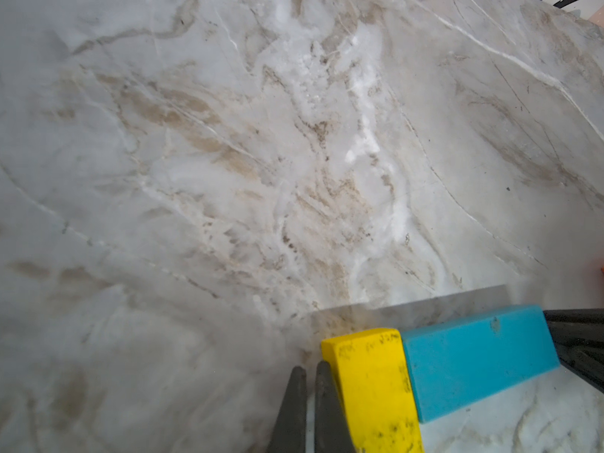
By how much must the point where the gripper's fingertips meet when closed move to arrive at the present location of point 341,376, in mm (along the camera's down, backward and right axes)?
(-3, 4, 14)

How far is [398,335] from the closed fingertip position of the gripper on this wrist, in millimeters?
41

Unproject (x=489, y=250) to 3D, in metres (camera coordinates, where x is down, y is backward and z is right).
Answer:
(0.014, -0.152, 0.112)

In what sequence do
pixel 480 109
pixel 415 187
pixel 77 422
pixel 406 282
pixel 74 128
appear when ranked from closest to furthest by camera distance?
pixel 77 422 → pixel 74 128 → pixel 406 282 → pixel 415 187 → pixel 480 109

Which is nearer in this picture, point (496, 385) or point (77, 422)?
point (77, 422)

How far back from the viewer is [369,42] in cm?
17.1

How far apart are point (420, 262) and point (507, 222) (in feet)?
0.263

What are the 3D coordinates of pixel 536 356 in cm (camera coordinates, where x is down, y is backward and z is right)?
(5.8, -12.0, 11.2)

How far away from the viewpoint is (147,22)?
0.122 metres

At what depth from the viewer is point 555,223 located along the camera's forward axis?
0.181 metres

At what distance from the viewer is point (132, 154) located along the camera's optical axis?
10.2cm

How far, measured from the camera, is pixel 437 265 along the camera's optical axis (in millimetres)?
136

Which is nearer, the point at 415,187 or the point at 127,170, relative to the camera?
the point at 127,170

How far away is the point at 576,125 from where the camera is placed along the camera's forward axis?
9.17 inches

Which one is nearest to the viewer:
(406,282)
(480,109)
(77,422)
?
(77,422)

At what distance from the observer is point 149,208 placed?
9.9cm

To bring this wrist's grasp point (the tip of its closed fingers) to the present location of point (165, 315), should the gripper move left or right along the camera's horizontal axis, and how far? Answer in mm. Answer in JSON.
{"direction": "left", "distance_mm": 49}

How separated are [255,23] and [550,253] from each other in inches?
8.99

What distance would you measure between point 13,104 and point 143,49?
5.3 cm

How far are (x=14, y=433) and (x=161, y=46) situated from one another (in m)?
0.143

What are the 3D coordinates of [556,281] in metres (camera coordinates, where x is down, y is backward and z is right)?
(0.033, -0.163, 0.164)

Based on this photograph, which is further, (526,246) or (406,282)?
(526,246)

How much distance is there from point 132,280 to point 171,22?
0.116 metres

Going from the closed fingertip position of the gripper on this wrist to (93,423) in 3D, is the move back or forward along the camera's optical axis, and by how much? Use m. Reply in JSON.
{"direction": "back", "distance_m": 0.018}

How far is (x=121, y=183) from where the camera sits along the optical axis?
98 millimetres

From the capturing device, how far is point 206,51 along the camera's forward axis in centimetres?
12.8

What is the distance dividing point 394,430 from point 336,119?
135 mm
